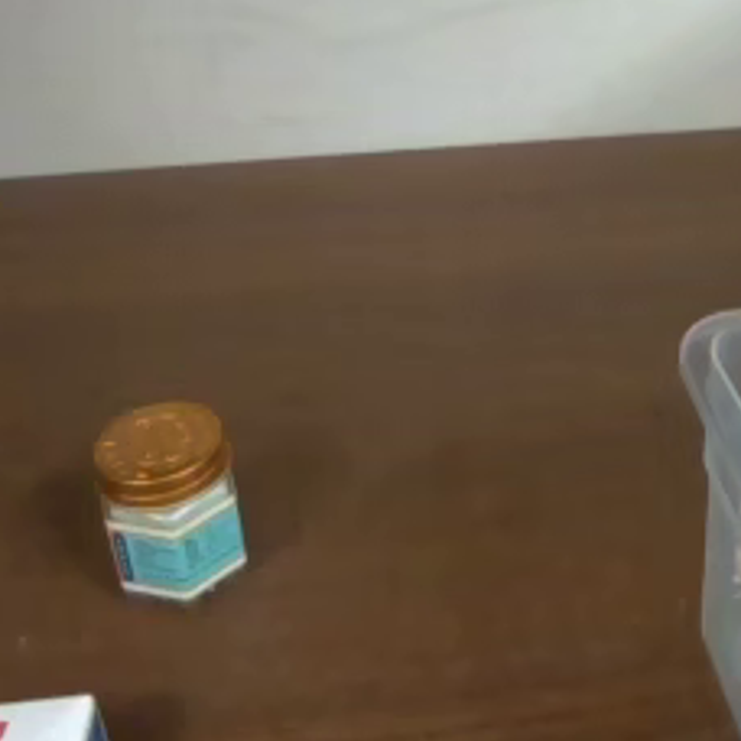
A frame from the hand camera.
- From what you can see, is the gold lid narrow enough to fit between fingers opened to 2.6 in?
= yes
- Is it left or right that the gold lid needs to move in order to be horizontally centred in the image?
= right
